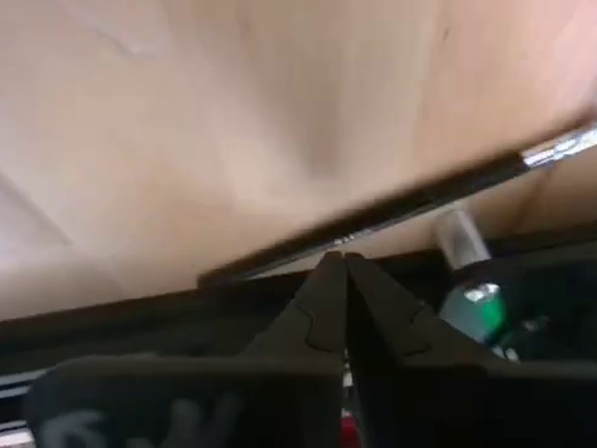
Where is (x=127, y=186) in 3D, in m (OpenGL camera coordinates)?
(-0.039, 0.009, -0.094)

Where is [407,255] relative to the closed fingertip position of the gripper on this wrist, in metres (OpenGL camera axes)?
(0.023, 0.008, -0.026)

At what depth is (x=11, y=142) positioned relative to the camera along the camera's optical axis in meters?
0.080

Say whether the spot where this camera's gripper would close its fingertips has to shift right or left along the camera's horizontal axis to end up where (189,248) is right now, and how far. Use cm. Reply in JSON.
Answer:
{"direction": "left", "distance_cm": 4.6}

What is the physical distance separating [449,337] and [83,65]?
0.075 m

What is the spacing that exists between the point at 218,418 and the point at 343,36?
63mm

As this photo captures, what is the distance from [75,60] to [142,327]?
9.1 cm

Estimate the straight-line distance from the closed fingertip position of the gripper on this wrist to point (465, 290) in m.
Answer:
0.033

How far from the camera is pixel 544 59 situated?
0.080m

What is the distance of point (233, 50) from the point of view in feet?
0.231

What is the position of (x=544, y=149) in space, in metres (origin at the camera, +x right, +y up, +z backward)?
(0.062, 0.019, -0.099)

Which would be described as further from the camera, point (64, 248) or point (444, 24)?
point (64, 248)

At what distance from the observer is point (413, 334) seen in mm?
63

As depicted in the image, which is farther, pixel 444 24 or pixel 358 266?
pixel 358 266

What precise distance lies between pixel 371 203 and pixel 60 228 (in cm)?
8.1

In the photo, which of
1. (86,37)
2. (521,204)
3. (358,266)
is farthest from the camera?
(521,204)

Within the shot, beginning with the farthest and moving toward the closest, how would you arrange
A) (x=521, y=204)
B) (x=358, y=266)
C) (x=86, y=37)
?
1. (x=521, y=204)
2. (x=358, y=266)
3. (x=86, y=37)

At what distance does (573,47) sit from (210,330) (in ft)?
0.399

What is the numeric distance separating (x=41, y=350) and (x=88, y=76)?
0.103m

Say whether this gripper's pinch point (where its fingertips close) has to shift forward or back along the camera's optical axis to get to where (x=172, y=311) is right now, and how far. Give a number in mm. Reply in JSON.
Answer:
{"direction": "forward", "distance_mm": 26}

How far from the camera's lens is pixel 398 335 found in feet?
0.206

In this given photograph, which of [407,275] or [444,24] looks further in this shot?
[407,275]

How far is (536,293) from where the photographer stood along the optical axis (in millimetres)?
119

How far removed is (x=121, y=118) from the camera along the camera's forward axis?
79 millimetres

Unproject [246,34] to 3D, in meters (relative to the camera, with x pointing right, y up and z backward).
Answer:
(-0.009, 0.032, -0.068)

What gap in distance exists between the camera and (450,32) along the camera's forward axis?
7.3 cm

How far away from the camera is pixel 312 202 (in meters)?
0.108
